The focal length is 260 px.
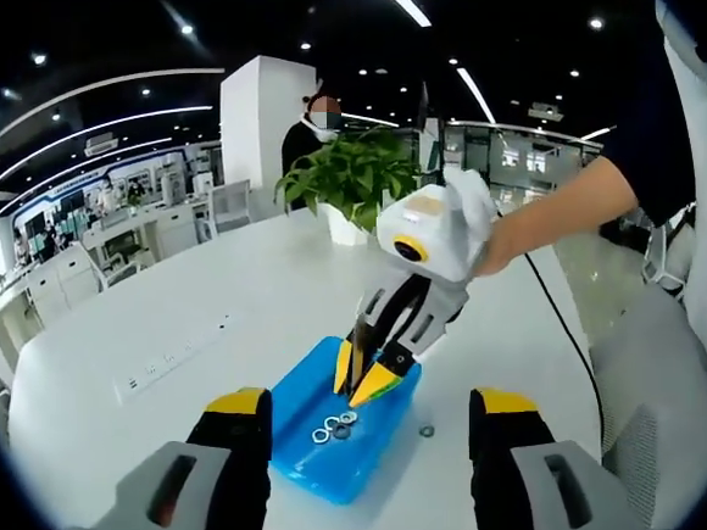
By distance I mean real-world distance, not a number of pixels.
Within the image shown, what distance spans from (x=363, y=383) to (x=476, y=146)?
644.3 centimetres

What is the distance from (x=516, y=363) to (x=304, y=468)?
0.297m

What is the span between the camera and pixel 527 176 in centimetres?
467.5

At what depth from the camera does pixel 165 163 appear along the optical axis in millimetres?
4179

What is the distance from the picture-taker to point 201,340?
0.368 meters

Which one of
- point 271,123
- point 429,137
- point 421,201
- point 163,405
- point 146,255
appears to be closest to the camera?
point 421,201

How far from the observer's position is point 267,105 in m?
2.626

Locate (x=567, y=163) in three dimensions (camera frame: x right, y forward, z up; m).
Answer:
(4.726, 3.941, 2.367)

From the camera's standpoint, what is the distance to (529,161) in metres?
4.514

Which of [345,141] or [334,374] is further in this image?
[345,141]

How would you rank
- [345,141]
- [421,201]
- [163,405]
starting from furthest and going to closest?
[345,141]
[163,405]
[421,201]

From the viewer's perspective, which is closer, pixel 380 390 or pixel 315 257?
pixel 380 390

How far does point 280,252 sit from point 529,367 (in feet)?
2.174

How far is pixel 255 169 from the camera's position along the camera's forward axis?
2.896 meters

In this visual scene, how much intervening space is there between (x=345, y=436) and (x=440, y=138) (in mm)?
2023

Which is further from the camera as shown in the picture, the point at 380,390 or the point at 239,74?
the point at 239,74

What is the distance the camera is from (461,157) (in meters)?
5.421

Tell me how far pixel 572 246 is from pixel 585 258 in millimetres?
461

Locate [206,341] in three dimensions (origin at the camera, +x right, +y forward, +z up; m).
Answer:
(-0.246, 0.365, -0.124)

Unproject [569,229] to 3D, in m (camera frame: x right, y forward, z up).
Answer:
(0.214, 0.188, 0.039)

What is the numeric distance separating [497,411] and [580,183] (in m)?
0.240

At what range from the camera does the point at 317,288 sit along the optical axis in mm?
522

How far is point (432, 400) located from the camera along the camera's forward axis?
0.842 feet
